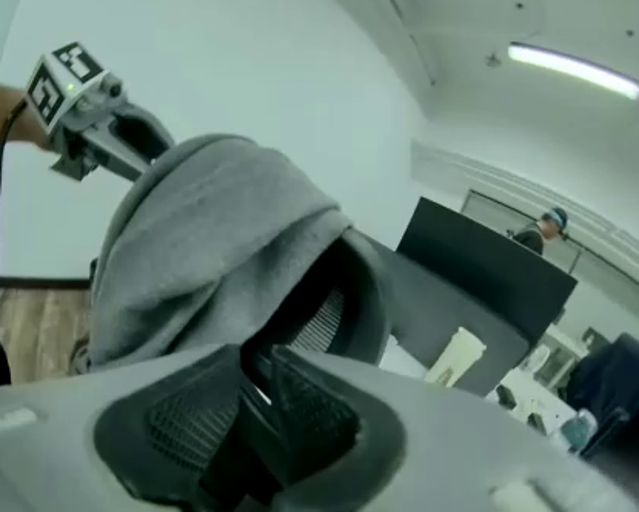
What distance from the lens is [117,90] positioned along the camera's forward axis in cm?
16.2

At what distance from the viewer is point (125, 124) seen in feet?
0.652

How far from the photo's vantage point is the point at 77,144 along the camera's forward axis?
15.7 cm

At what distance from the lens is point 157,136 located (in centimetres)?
23.2

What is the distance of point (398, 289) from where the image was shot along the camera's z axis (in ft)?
3.023
